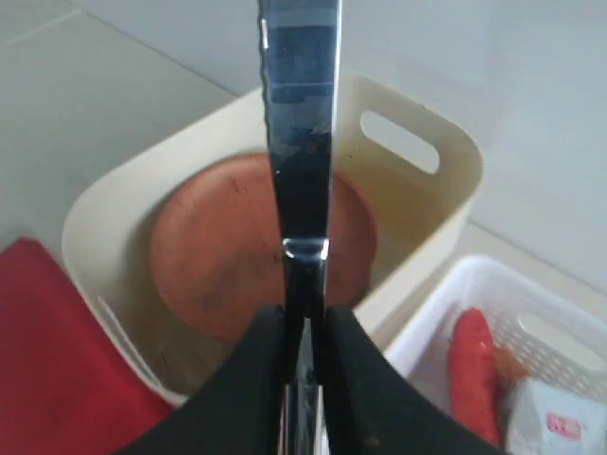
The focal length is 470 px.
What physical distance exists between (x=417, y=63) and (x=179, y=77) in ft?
1.202

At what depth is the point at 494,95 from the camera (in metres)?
0.346

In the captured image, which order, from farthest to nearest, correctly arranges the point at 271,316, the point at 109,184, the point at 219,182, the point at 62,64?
the point at 62,64 → the point at 219,182 → the point at 109,184 → the point at 271,316

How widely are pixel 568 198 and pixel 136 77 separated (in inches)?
21.22

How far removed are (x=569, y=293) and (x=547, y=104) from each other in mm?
162

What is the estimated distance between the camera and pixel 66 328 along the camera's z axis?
381 mm

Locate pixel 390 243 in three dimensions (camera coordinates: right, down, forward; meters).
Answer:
(0.080, 0.030, 0.421)

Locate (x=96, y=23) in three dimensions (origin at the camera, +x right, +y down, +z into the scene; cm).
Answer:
(-32.1, -29.2, 74.0)

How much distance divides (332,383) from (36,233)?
457 millimetres

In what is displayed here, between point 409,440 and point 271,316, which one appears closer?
point 409,440

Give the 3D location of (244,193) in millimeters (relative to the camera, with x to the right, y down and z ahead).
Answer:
(-43, -12, 353)

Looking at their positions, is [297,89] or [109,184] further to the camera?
[109,184]

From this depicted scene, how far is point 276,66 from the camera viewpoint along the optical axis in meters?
0.075

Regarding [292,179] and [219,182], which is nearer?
[292,179]

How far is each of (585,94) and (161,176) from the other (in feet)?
0.937

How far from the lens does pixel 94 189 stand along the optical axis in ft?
0.981

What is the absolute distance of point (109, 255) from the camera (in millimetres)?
311

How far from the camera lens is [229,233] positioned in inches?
13.23

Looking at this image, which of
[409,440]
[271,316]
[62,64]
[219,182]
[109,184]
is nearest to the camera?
[409,440]

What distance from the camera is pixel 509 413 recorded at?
28.0 cm

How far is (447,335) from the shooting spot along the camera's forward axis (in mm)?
343

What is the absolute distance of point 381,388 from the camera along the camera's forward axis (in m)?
0.079

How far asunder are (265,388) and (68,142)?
0.560 m
